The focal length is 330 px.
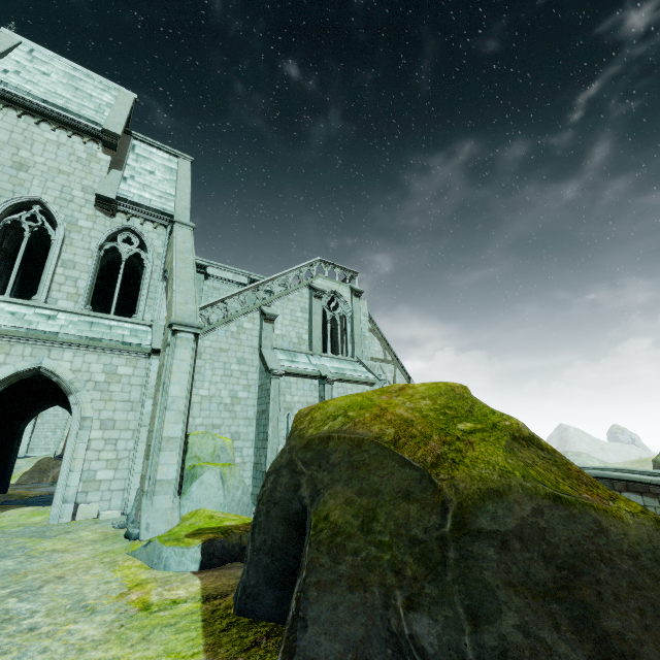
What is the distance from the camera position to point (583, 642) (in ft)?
8.07

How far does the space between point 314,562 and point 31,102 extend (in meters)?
19.7

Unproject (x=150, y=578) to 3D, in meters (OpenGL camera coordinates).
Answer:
(-3.15, -4.34, -5.78)

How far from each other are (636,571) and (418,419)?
2.64 meters

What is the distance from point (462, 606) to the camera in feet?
8.81

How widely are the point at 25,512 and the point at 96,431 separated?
14.9ft

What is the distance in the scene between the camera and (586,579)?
2.74 m

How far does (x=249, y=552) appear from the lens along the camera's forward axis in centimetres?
480

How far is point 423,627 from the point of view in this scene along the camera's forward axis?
271 cm

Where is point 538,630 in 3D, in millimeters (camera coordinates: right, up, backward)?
(1601, -2304, -2529)

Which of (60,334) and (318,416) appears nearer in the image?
(318,416)

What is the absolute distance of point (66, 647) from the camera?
12.5 ft

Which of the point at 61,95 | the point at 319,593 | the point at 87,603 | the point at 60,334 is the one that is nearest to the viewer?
the point at 319,593

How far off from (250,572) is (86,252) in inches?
560

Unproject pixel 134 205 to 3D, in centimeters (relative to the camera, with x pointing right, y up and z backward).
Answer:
(-880, 560, -1487)

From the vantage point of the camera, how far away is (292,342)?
18.9 m

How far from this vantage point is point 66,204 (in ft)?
44.6

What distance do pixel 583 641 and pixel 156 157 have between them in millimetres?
23130

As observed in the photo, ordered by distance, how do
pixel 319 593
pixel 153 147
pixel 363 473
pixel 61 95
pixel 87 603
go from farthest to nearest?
pixel 153 147, pixel 61 95, pixel 87 603, pixel 363 473, pixel 319 593

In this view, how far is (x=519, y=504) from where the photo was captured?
10.3 feet

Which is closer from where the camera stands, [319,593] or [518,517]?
[518,517]

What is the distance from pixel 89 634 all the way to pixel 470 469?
5030 millimetres

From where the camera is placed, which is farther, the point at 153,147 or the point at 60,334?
the point at 153,147
